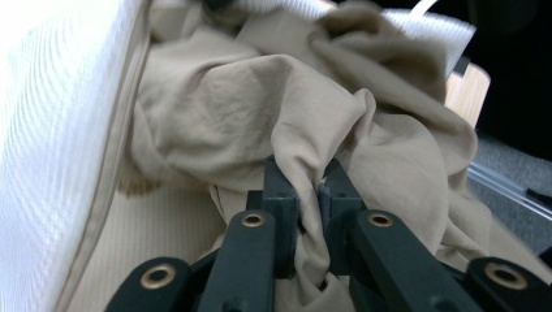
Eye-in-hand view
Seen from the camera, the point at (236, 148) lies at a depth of 0.09 m.
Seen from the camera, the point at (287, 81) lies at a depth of 0.09 m.
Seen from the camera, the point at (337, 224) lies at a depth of 0.07 m.
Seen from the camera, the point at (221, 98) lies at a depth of 0.09 m.
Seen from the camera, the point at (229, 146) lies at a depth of 0.09 m.
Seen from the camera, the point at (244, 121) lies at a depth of 0.09 m.
